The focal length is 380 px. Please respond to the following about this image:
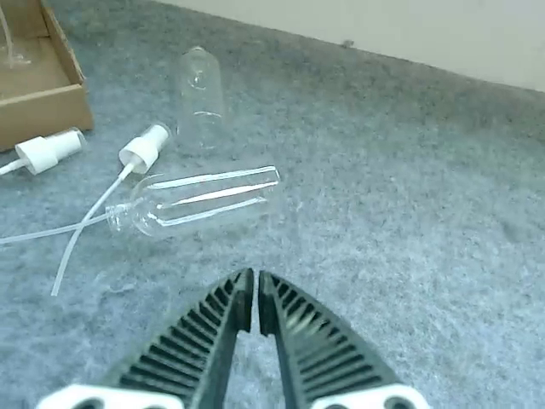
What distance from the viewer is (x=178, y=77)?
36.0cm

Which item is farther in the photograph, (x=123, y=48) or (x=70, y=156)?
(x=123, y=48)

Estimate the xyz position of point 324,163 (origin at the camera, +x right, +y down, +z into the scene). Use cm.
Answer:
(3.5, -3.5, 32.0)

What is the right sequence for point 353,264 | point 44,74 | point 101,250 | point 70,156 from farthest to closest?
1. point 44,74
2. point 70,156
3. point 353,264
4. point 101,250

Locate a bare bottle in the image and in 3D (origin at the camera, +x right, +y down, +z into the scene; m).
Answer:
(205,200), at (-0.056, -0.003, 0.280)

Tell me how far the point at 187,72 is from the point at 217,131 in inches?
3.08

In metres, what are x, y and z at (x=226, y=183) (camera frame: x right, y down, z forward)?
(-0.043, -0.016, 0.292)

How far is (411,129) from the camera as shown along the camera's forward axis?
1.191 feet

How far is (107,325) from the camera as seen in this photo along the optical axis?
218 mm

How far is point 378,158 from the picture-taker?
0.33 metres

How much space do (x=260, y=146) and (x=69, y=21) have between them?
24.9 cm

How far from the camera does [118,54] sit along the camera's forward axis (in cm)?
36.7

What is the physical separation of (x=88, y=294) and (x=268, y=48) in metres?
0.30

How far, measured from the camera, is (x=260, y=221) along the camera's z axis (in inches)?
10.83

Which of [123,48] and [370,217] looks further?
[123,48]

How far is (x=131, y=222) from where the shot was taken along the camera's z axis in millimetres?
260

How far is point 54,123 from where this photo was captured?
281mm

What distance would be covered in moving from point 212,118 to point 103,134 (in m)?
0.09

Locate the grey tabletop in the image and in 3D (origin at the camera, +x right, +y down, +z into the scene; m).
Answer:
[426,188], at (0.119, -0.013, 0.319)
